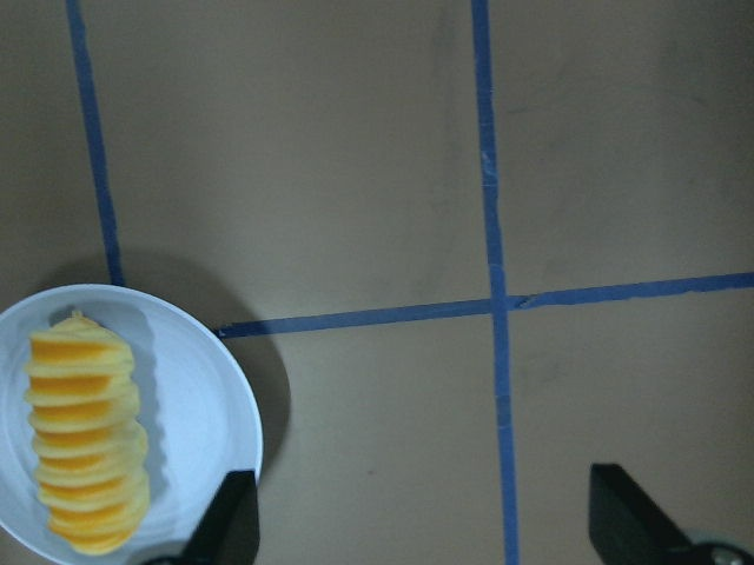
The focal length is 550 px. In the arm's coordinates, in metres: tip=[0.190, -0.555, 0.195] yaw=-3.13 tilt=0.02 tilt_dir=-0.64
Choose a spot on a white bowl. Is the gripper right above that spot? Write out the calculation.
White bowl: pixel (200, 414)
Where the gripper would land: (404, 340)
Error right in the image ≈ -0.139 m
Error up in the image ≈ -0.048 m
Image right, in the arm's axes = (cos(yaw), sin(yaw)) = (cos(-3.13), sin(-3.13)) = (-1.000, -0.012)
Image up, in the arm's axes = (-sin(yaw), cos(yaw)) = (0.012, -1.000)
Move = error right × image right + error up × image up = -0.139 × (-1.000, -0.012) + (-0.048) × (0.012, -1.000) = (0.138, 0.050) m
Goal = tip + move = (0.190, -0.555) + (0.138, 0.050) = (0.328, -0.505) m
Distance to move = √(0.138² + 0.050²) = 0.147 m
Lined up (within 0.02 m)? 0.147 ≥ 0.02, so no
